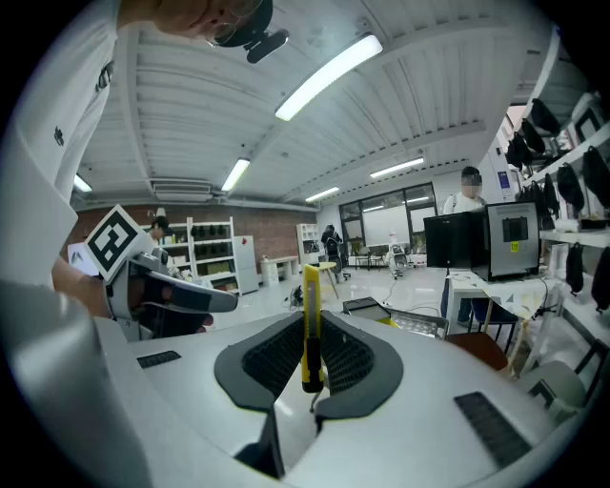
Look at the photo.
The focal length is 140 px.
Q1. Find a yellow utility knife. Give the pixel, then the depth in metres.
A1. [310, 325], 0.10 metres

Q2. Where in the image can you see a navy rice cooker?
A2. can't see any navy rice cooker

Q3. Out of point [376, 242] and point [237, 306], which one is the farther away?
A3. point [376, 242]

